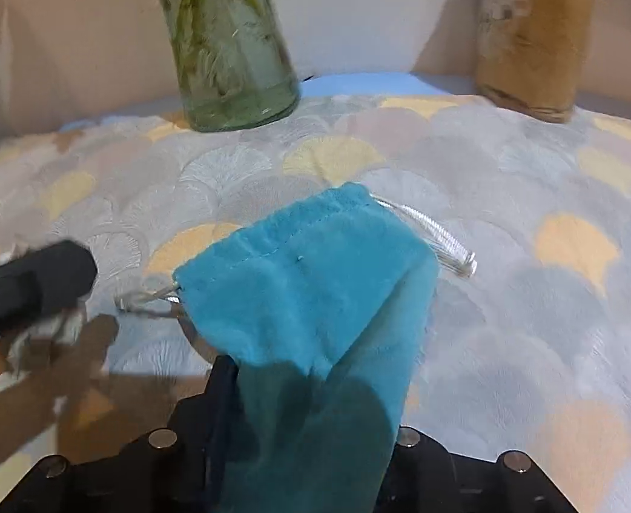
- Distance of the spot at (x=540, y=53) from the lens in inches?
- 7.9 inches.
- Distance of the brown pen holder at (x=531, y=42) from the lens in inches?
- 7.8 inches.
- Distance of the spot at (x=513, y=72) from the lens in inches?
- 8.9 inches.
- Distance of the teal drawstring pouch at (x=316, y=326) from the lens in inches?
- 4.2 inches.
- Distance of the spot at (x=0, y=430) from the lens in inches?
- 4.5 inches.
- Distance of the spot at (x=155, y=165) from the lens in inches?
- 9.0 inches.
